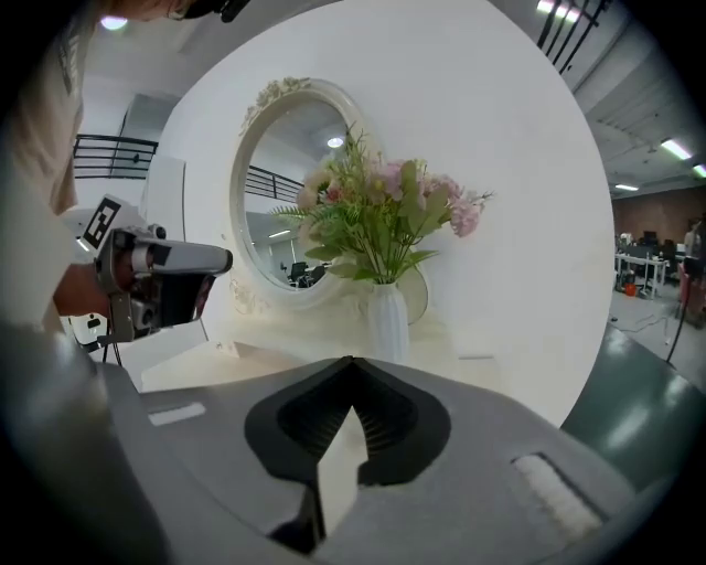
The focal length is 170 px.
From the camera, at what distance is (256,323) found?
1.718 ft

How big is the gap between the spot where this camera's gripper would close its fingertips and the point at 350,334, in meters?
0.276

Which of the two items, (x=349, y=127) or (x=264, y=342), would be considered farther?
(x=264, y=342)

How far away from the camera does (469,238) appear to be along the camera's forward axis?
0.950 feet

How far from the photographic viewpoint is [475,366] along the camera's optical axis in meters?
0.304

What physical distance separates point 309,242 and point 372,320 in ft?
0.489

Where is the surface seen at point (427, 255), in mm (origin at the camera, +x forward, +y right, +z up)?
(241, 113, 37)

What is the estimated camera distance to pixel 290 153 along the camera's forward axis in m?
0.401

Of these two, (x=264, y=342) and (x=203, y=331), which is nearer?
(x=264, y=342)

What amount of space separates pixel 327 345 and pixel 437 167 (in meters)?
0.431

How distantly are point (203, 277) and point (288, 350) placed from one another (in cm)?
24.8

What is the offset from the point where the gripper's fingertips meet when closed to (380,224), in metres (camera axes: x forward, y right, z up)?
(0.099, 0.041, 0.123)

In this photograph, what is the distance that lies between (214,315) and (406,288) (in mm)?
890

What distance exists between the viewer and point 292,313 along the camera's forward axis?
1.479ft

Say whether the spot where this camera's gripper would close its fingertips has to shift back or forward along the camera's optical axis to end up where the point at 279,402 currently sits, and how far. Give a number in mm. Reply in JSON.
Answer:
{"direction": "back", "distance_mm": 51}

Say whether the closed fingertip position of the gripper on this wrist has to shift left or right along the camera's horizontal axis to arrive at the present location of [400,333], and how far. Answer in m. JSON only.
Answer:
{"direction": "right", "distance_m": 0.079}

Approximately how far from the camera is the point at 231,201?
46.5 cm

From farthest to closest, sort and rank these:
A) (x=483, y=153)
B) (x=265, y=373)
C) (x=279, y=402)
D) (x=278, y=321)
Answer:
(x=278, y=321)
(x=265, y=373)
(x=483, y=153)
(x=279, y=402)

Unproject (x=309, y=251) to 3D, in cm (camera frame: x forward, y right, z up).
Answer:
(24.7, -6.7, 4.3)

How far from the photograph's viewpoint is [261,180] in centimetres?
46.2

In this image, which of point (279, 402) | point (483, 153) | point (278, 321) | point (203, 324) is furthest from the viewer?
point (203, 324)

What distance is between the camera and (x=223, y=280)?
56.5 centimetres

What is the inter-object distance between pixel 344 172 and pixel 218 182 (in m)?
0.625

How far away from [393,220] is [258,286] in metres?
0.453

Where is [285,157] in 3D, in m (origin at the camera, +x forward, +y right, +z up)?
(0.411, -0.203, 0.364)

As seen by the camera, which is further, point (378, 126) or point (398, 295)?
point (378, 126)

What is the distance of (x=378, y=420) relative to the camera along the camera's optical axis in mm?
76
